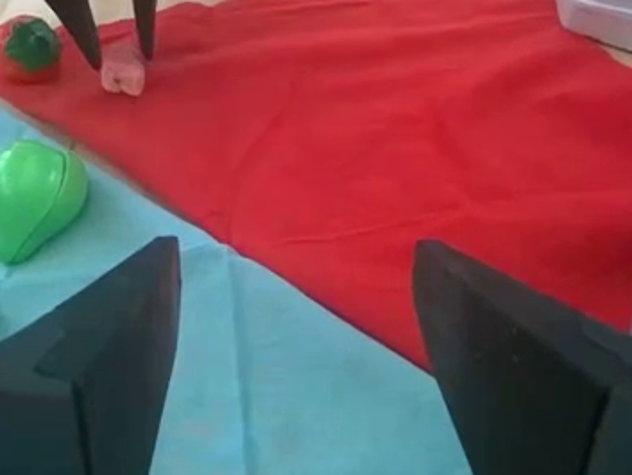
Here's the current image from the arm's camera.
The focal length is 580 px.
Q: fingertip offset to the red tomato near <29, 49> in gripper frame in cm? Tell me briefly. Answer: Shift 14.9 cm to the left, 0.4 cm up and 28.9 cm forward.
